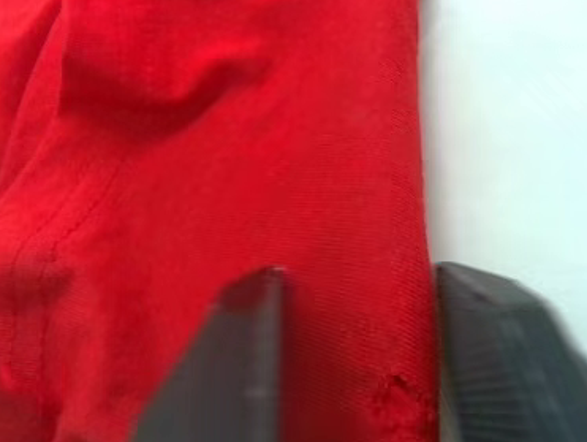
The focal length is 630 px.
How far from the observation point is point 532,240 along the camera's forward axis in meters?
0.10

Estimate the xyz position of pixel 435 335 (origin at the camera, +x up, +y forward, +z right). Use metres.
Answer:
(-0.017, 0.090, 0.021)

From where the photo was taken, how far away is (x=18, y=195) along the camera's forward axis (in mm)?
112

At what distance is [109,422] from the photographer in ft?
0.30

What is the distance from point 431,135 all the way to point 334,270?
4.0 centimetres

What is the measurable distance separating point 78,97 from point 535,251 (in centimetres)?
8.6

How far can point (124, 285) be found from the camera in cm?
10.3

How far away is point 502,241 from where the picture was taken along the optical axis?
0.11 meters

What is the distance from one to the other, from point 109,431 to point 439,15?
10.5 centimetres

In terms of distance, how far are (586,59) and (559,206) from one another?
32mm

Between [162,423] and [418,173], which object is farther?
[418,173]

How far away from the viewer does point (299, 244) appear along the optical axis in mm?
100

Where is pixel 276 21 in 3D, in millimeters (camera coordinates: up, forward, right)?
(38, 119, -3)

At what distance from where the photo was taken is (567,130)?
0.368 feet

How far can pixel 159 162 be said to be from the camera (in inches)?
4.51

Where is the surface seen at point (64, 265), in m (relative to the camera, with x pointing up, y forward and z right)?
(-0.007, 0.103, -0.038)

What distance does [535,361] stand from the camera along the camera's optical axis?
0.07 metres

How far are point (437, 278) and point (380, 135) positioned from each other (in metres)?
0.03

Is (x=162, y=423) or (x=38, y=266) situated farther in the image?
(x=38, y=266)
